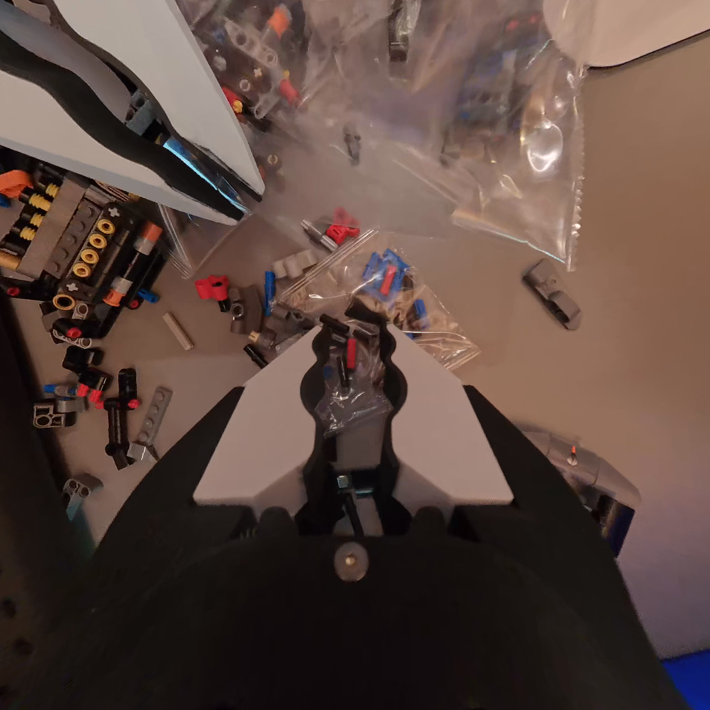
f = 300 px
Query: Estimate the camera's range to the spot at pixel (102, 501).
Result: Approx. 17.1cm.
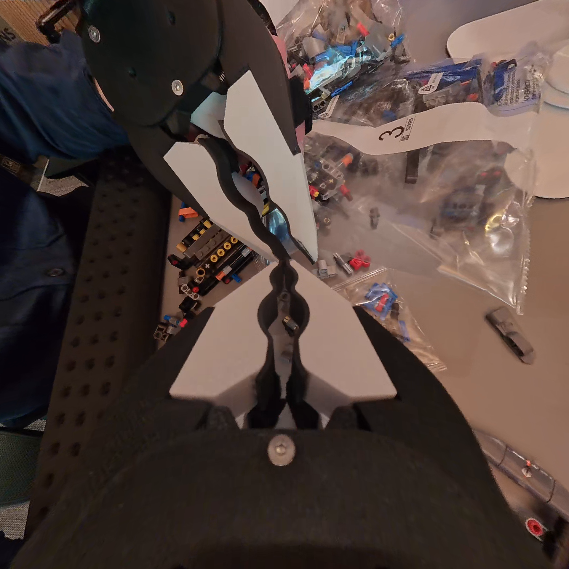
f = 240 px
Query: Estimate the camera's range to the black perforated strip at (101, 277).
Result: Approx. 24.2cm.
